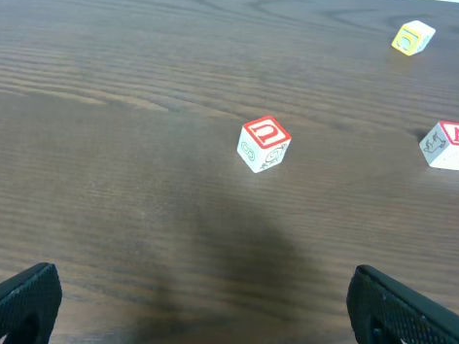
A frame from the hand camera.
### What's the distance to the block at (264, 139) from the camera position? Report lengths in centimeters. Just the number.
25.1

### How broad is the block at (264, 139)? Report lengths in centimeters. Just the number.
4.1

